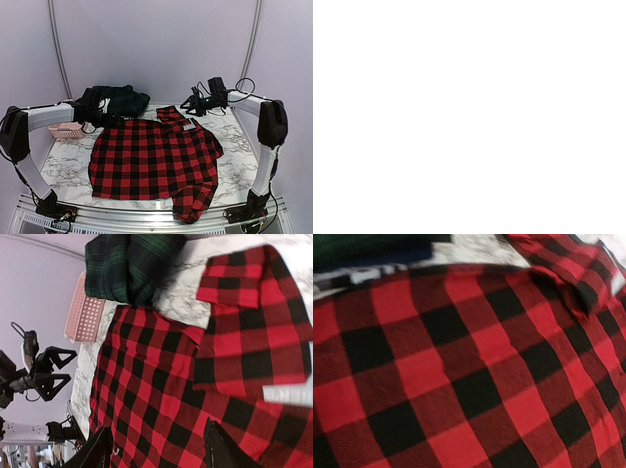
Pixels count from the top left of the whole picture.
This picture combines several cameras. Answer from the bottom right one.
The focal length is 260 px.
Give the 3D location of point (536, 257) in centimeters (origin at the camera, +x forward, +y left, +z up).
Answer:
(32.2, -9.1, 12.7)

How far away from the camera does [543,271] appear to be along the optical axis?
0.977 ft

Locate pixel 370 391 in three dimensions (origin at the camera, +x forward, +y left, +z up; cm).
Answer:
(20.4, 8.4, -3.4)

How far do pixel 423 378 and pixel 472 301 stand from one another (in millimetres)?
101

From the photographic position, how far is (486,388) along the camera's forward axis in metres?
0.24

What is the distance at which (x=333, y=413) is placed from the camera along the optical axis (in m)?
0.19

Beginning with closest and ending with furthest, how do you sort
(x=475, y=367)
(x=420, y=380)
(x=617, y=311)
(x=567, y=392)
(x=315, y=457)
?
(x=315, y=457) → (x=420, y=380) → (x=475, y=367) → (x=567, y=392) → (x=617, y=311)

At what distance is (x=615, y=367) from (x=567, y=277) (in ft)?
0.45

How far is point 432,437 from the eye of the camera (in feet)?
0.69

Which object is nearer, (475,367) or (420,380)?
(420,380)

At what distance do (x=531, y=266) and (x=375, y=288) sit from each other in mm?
201

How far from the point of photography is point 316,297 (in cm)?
21.8

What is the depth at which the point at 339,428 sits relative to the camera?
18.6cm

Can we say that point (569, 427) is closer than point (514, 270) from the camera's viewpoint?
Yes

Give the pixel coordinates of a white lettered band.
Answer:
(327,282)

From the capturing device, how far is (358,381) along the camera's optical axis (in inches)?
7.88

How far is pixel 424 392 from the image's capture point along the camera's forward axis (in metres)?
0.22

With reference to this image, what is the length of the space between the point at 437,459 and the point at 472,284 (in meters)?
0.18
